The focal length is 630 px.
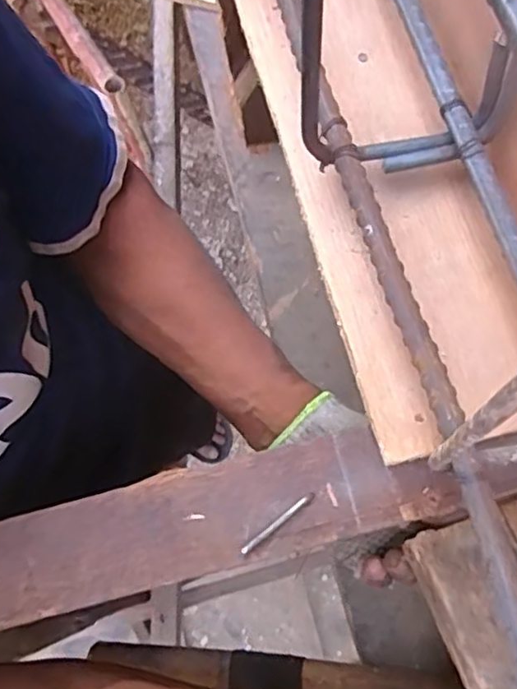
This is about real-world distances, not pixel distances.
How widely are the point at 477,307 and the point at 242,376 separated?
17.1cm

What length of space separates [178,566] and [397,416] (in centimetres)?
12.3

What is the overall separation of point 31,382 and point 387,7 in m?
0.287

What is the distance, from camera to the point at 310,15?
227mm

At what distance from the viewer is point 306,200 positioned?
32.5 cm

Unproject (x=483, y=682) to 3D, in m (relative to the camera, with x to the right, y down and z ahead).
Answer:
(0.116, 0.173, 0.321)

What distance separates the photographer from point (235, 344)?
427mm

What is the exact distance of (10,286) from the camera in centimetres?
31.5

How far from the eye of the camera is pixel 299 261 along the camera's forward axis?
57.8 cm

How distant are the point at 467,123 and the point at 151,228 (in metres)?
0.220

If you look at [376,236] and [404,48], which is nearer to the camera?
[376,236]

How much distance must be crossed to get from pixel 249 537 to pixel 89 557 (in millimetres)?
75

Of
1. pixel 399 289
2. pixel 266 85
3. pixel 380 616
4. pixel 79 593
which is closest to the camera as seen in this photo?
pixel 399 289

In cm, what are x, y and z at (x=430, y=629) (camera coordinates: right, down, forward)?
(13.4, 22.1, 48.8)

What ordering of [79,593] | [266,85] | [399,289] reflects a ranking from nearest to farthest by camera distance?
1. [399,289]
2. [79,593]
3. [266,85]

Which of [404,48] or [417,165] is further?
[404,48]

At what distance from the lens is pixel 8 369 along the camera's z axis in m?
0.338

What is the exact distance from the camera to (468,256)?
31.1 cm

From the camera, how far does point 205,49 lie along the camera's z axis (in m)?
0.662

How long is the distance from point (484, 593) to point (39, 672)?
0.248m

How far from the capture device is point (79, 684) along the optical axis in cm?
35.7

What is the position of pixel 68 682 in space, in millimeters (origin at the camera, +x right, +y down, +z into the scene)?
(-103, 185, 358)
